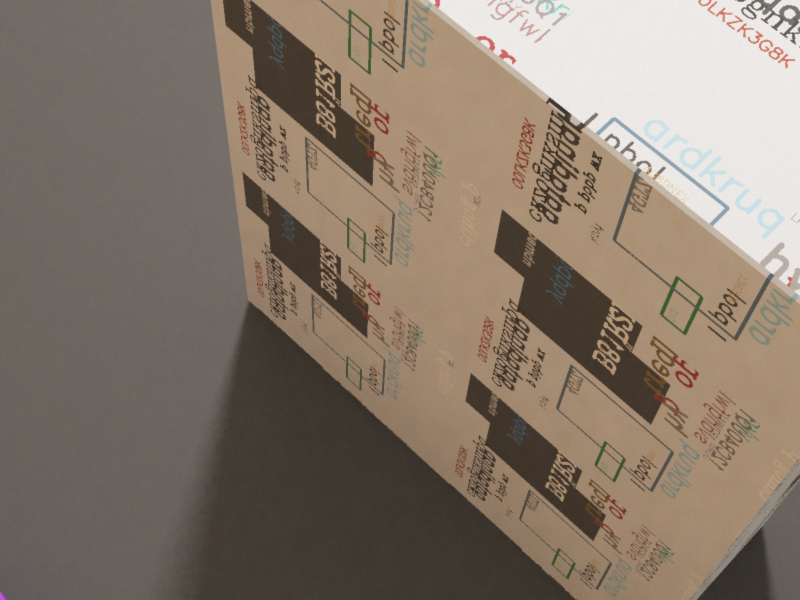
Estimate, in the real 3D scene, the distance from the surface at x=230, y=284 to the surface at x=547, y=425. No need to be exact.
6 inches

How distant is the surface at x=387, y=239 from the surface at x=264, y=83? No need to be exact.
2 inches

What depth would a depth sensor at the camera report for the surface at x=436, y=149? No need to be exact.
12 inches

